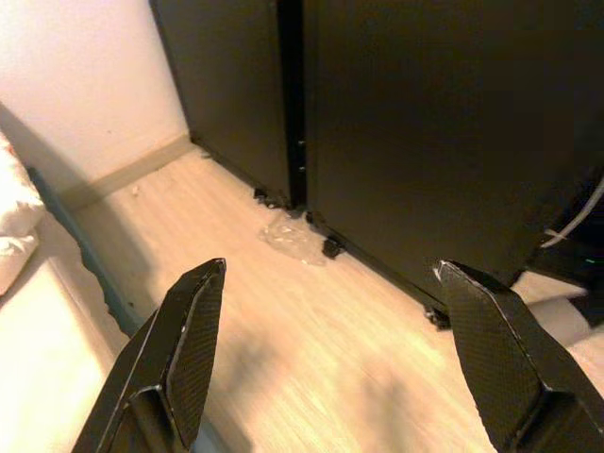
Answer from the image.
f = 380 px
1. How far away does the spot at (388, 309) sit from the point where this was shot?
919 millimeters
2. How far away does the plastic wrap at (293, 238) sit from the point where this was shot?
1066 millimeters
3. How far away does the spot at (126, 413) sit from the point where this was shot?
64 millimeters
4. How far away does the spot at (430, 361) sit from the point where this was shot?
832 millimeters
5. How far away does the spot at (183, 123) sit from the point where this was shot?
1188 millimeters
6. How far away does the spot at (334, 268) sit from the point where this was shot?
997 millimeters
